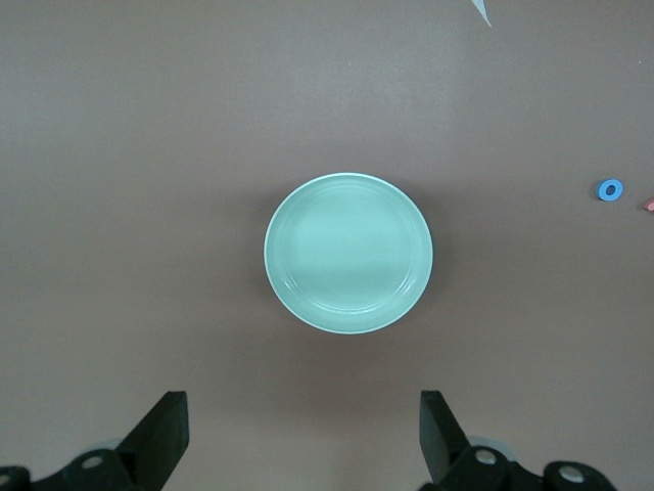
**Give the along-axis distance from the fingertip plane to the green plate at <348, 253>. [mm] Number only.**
323

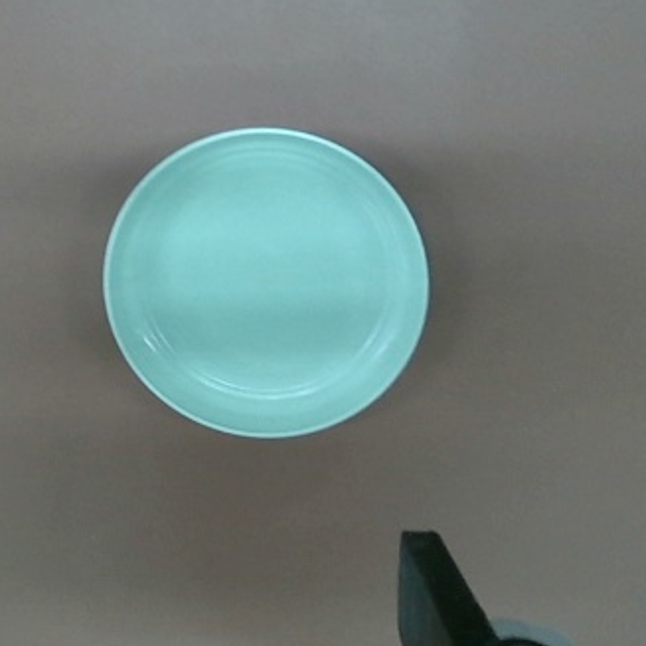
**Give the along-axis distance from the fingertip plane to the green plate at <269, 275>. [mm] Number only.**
324

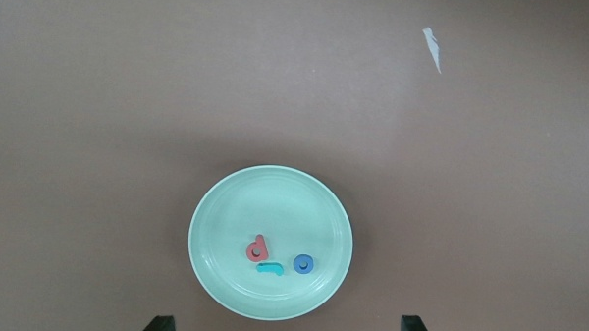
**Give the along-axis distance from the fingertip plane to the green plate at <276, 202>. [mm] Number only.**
308

